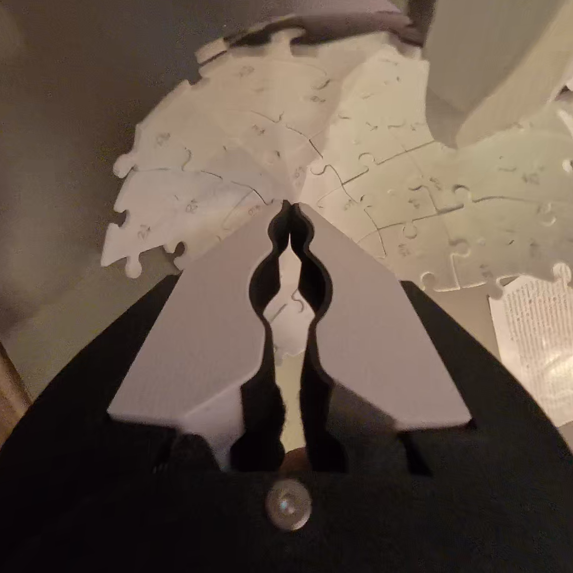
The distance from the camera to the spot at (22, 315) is 14.3 centimeters.
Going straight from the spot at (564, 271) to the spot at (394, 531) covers 9.7 centimeters.
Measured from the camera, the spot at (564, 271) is 11.1 centimeters away.
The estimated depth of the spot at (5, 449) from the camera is 6.3 centimeters.
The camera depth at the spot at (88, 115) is 11.8 centimeters.
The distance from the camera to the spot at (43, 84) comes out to 11.1 centimeters.
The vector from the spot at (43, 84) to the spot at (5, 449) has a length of 10.5 centimeters.
